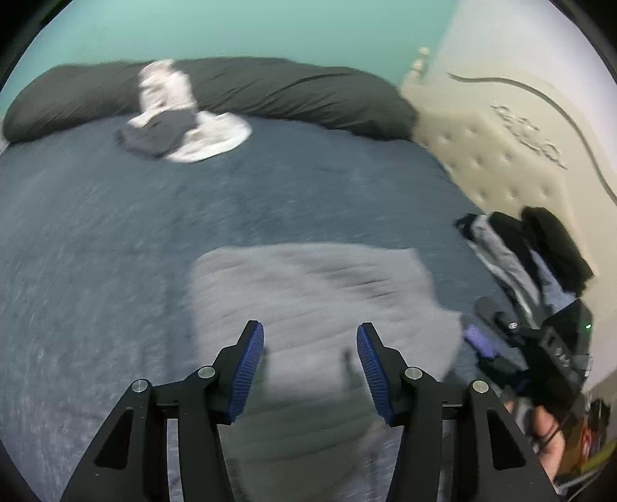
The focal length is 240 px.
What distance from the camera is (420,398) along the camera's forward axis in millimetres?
61

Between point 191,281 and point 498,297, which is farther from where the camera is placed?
point 498,297

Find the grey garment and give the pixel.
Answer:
(309, 293)

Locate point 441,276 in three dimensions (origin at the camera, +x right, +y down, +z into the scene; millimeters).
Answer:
(257, 27, 415)

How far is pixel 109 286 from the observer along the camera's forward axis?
205 mm

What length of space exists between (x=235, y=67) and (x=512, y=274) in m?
1.043

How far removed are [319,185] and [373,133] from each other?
549mm

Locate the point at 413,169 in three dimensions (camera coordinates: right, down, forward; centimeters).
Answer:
(37.8, -34.2, 76.2)

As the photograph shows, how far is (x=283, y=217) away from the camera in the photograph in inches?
15.19

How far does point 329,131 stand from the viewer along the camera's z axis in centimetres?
76.2

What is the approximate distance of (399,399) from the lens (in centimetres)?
6.7

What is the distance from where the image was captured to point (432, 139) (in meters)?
0.883

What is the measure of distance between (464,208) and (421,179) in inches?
7.34

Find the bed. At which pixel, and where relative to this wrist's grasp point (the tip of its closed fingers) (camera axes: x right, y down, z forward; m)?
(116,232), offset (-0.277, -0.079, 0.122)

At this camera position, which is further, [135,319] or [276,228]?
[276,228]

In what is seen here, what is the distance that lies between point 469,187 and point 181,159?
3.223 ft

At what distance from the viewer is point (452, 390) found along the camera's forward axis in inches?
2.49

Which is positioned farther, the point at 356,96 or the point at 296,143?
the point at 356,96

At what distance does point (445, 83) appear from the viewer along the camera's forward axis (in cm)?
73.4
